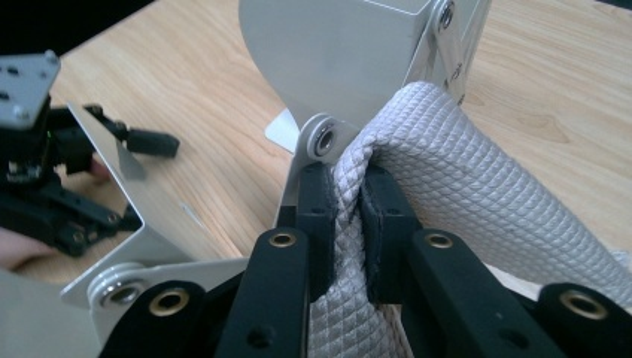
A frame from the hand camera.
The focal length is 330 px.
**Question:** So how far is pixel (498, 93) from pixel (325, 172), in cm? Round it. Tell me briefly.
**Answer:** Somewhere around 24 centimetres.

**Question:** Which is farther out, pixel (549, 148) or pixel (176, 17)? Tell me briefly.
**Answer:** It would be pixel (176, 17).

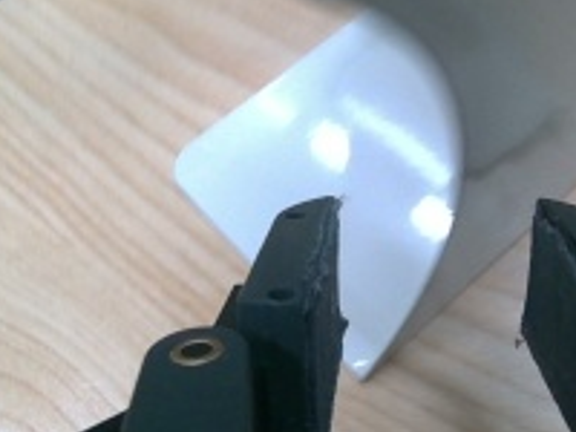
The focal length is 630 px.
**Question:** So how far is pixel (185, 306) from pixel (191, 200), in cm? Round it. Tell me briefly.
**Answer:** Somewhere around 3 centimetres.

